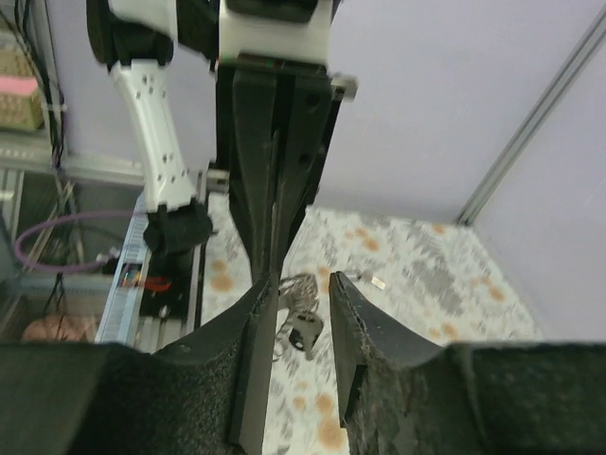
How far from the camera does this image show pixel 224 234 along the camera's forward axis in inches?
28.53

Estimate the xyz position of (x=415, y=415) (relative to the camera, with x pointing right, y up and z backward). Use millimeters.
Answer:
(13, -22, -44)

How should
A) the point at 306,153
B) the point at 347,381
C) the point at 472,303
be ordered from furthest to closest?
the point at 472,303, the point at 306,153, the point at 347,381

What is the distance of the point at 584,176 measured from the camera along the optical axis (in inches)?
29.56

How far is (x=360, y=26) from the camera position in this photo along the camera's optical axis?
2.251ft

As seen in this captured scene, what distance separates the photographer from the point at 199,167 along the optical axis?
0.84 meters

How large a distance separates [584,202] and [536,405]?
903mm

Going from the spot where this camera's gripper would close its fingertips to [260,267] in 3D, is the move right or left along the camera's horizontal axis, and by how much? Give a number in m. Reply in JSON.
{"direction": "left", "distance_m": 0.025}

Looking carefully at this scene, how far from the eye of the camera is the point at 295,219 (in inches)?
10.06

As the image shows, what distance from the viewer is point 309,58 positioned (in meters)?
0.20

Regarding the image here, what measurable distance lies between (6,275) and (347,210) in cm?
69.1

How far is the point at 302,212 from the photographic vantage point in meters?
0.26

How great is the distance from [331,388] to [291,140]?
44.9 centimetres

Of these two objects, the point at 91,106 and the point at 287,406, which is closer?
the point at 287,406

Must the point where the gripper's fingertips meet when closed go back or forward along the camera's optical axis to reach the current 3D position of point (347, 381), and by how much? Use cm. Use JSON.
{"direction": "back", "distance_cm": 6.6}

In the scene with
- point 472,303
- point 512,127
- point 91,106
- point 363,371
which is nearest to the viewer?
point 363,371

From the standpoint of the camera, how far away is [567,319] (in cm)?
75.3

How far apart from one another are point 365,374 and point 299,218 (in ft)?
0.66

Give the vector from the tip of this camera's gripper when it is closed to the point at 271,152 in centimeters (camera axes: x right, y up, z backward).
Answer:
(-1.8, 6.2, -5.3)

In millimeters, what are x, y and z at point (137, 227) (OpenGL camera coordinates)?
(-307, 9, -673)

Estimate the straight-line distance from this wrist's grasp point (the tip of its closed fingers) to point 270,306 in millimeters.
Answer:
39

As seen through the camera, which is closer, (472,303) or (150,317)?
(150,317)

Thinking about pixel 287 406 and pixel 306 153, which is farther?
pixel 287 406

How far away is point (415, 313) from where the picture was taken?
710 mm

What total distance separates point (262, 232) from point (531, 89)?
0.87m

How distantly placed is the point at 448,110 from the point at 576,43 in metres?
0.28

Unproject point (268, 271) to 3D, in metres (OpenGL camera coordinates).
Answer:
(-0.022, -0.023, -0.213)
